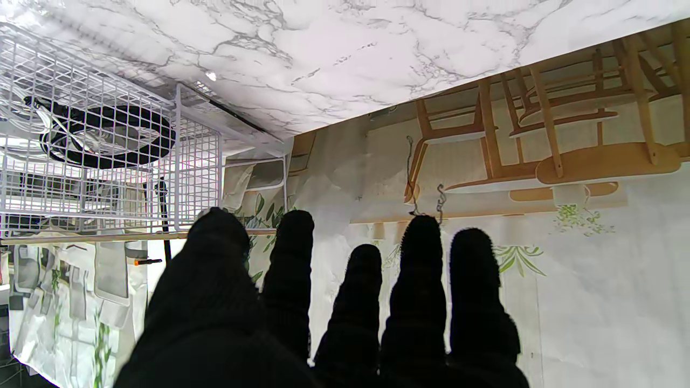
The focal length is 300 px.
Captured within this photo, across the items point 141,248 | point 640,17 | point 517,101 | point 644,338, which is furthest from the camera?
point 141,248

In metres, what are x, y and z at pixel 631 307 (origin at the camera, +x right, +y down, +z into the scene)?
(0.414, 0.143, 0.408)

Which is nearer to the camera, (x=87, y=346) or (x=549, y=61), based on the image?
(x=549, y=61)

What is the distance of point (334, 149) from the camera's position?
819mm

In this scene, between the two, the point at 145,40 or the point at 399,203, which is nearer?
the point at 145,40

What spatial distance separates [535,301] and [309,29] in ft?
1.672

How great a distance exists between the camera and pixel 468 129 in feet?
2.031

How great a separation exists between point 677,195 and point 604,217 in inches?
3.54

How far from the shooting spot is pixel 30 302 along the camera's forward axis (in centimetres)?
223.4

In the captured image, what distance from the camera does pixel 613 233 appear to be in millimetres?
439

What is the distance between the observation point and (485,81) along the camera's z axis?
641 millimetres

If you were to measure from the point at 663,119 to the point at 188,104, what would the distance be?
2.329ft

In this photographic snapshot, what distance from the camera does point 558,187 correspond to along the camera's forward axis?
0.496 meters

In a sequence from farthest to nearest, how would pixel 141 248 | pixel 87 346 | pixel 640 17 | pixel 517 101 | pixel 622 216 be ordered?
pixel 87 346 → pixel 141 248 → pixel 517 101 → pixel 622 216 → pixel 640 17

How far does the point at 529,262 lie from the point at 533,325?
9.9 cm

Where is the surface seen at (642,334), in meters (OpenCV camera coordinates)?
(0.418, 0.177, 0.396)

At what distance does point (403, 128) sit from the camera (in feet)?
2.334

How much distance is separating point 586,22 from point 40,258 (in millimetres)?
3231

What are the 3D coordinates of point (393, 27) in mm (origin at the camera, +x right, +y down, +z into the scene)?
(49, -162, 266)

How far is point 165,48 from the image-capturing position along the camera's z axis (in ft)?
0.928

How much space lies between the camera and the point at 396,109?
741 millimetres

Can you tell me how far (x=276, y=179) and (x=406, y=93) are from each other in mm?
618

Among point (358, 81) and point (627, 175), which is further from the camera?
point (627, 175)
